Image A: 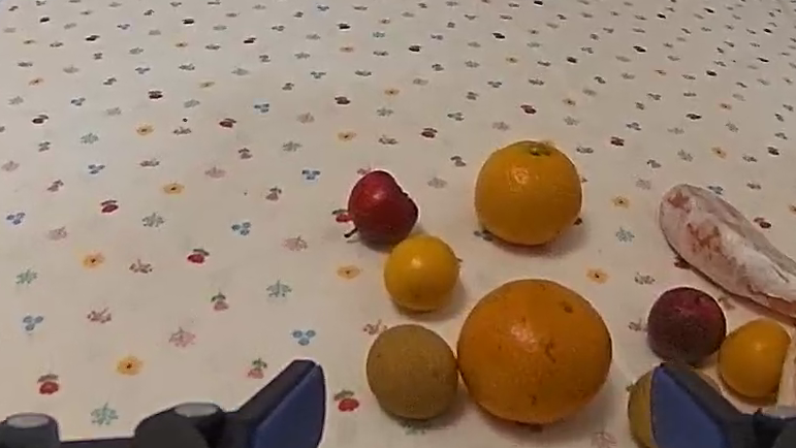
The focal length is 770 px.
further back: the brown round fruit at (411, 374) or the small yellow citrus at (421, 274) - The small yellow citrus
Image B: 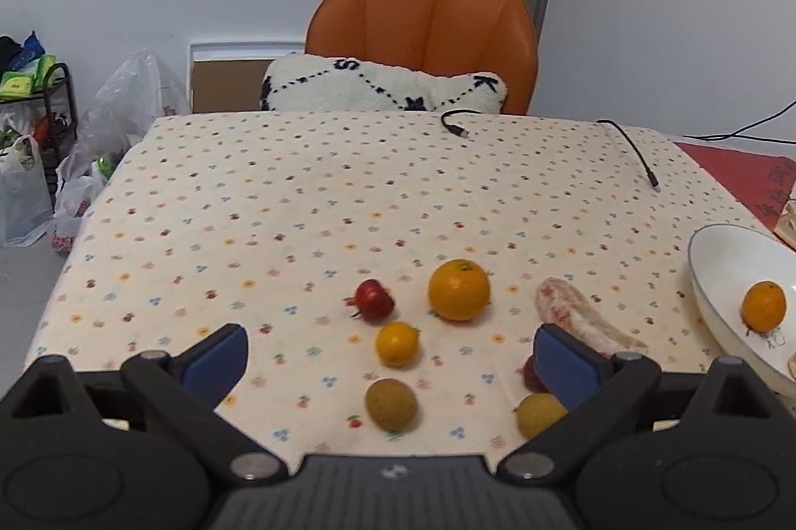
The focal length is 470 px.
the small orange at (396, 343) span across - 2.4 cm
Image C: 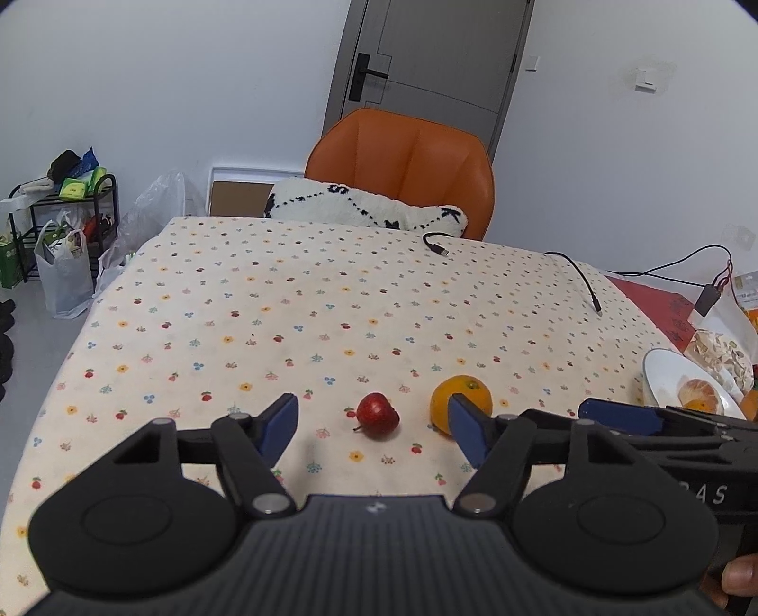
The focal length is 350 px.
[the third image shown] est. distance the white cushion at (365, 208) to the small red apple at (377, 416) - 67.7 cm
